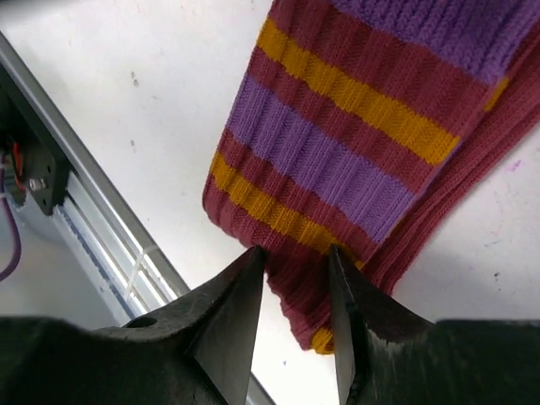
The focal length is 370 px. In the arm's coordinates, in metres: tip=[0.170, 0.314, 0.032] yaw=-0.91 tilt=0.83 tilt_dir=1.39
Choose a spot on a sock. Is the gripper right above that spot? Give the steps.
Sock: pixel (371, 82)
Where the gripper would land: (295, 255)
Gap right in the image: about 0.033 m
Gap up in the image: about 0.065 m
Image right, in the arm's axes = (cos(yaw), sin(yaw)) = (cos(-0.91), sin(-0.91)) = (0.614, -0.790)
Image up, in the arm's axes = (-sin(yaw), cos(yaw)) = (0.790, 0.614)
Move = gap right * image right + gap up * image up = 0.033 * (0.614, -0.790) + 0.065 * (0.790, 0.614) = (0.072, 0.014) m
Goal = tip + move = (0.170, 0.314) + (0.072, 0.014) = (0.242, 0.328) m
Length of the move = sqrt(0.072^2 + 0.014^2) = 0.073 m
Lined up (within 0.02 m)? 0.073 >= 0.02, so no
